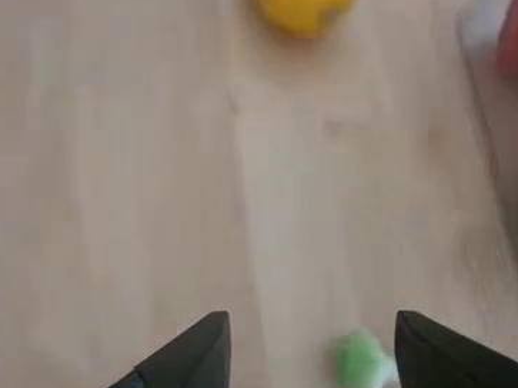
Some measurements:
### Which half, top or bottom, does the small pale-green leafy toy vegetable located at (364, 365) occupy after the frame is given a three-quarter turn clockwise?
top

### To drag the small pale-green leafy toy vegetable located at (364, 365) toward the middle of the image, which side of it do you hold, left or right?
left

